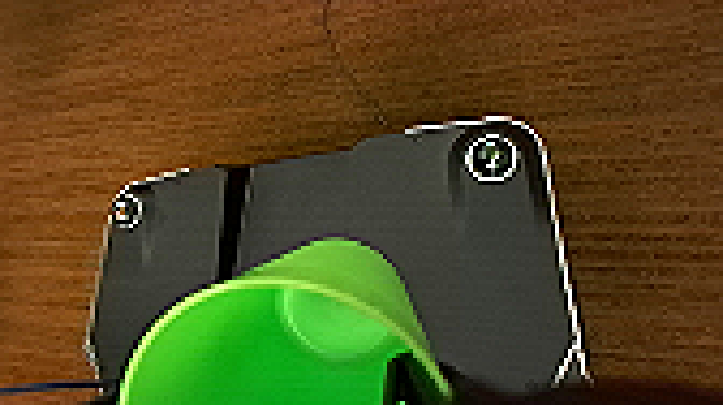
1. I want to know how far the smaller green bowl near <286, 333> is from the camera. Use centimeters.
18.6
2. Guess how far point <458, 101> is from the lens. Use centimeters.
74.1
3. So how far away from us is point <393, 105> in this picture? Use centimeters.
78.3
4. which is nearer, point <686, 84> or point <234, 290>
point <234, 290>
